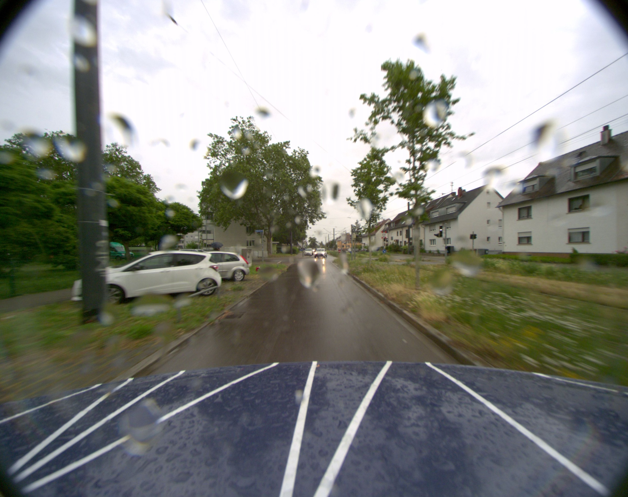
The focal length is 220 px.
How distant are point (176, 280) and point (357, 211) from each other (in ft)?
32.1

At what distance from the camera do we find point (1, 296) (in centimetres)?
662

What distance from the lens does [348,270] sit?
13.9 meters

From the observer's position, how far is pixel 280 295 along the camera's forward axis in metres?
8.15

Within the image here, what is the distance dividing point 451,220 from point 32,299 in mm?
44419

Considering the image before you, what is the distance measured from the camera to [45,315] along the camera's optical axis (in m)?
5.29

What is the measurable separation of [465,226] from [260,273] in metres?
35.2

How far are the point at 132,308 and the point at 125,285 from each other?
71cm

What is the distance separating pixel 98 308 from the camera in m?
4.36

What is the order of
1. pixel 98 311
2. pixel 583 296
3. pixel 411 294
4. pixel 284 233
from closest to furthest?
pixel 98 311, pixel 411 294, pixel 583 296, pixel 284 233

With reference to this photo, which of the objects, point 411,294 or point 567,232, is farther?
point 567,232

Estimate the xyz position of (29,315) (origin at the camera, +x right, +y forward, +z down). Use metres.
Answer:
(-6.88, 5.32, 1.55)

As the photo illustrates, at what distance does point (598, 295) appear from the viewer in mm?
7173

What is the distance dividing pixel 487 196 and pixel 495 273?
29.6 metres

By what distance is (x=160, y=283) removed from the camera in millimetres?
6492

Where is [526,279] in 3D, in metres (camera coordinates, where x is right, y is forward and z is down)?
(10.19, 10.66, 1.36)

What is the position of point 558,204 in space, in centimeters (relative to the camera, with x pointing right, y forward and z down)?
(2302, 2090, -439)

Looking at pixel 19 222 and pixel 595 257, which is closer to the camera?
pixel 19 222

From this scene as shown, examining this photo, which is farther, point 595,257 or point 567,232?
point 567,232

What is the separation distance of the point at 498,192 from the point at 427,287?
38425mm

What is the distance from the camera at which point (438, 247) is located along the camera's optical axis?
40.9 meters

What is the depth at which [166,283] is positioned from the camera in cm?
659

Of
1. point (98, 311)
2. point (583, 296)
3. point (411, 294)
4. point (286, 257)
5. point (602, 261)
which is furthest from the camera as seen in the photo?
point (286, 257)
